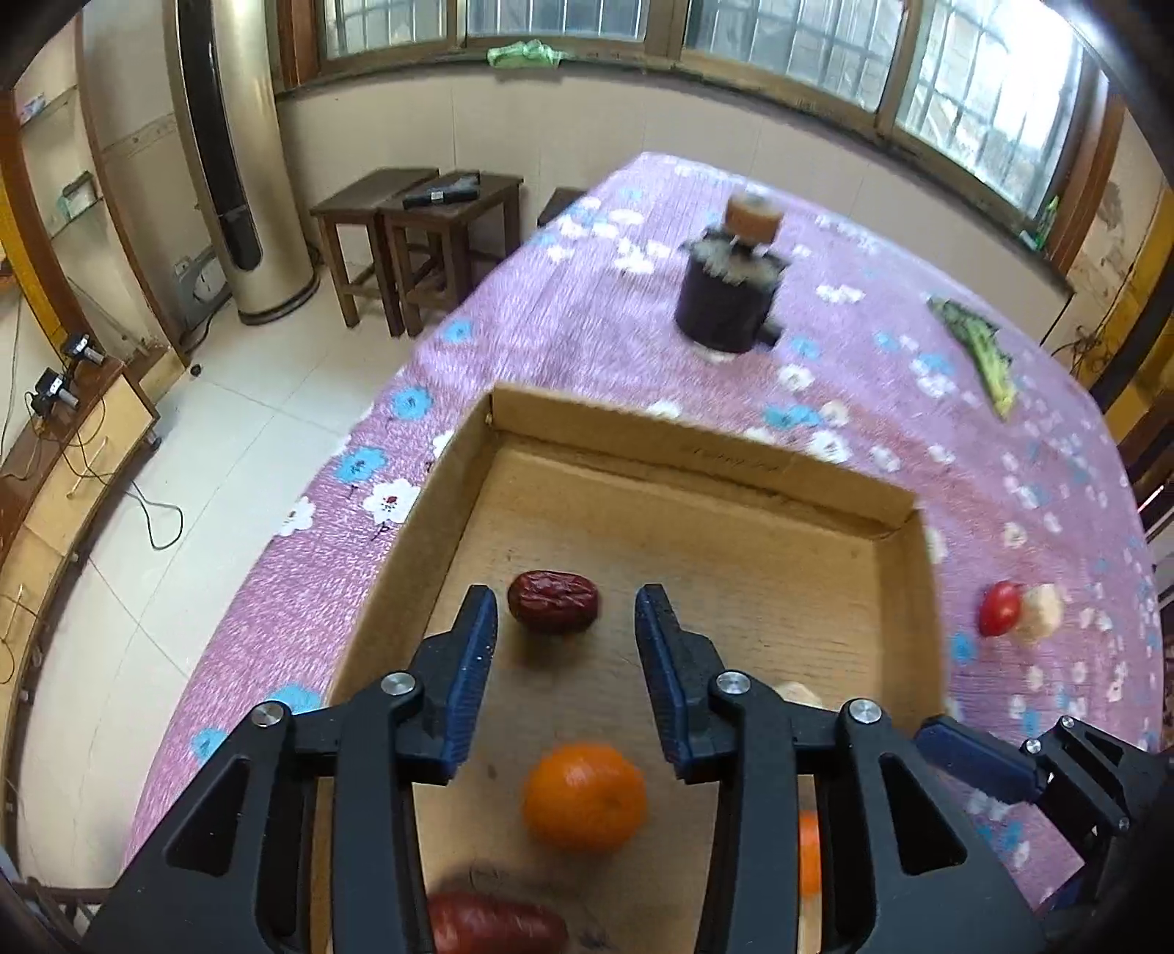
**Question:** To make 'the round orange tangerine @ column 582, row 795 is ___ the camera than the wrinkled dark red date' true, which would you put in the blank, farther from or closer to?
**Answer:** closer to

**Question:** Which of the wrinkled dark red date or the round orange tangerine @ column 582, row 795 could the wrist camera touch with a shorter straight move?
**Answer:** the round orange tangerine

